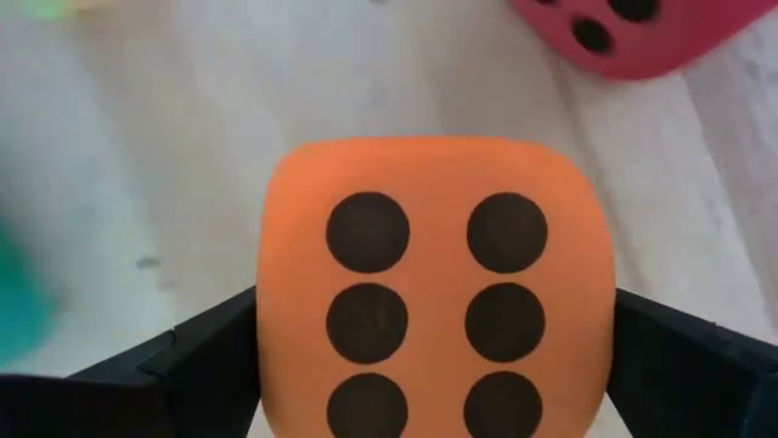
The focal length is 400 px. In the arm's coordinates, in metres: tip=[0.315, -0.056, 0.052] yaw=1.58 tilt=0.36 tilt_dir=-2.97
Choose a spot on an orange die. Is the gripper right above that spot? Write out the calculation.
Orange die: pixel (426, 286)
Where the gripper would land: (428, 291)
Offset right in the picture: about -0.001 m
Offset up in the picture: about 0.006 m
Picture right, in the arm's axes = (cos(yaw), sin(yaw)) = (cos(1.58), sin(1.58)) = (-0.009, 1.000)
Picture up, in the arm's axes = (-sin(yaw), cos(yaw)) = (-1.000, -0.009)
Move = offset right * picture right + offset up * picture up = -0.001 * (-0.009, 1.000) + 0.006 * (-1.000, -0.009) = (-0.006, -0.001) m
New position = tip + move = (0.315, -0.056) + (-0.006, -0.001) = (0.309, -0.057) m
Length of the move = sqrt((-0.006)^2 + (-0.001)^2) = 0.006 m
Lined up (within 0.02 m)? 0.006 < 0.02, so yes
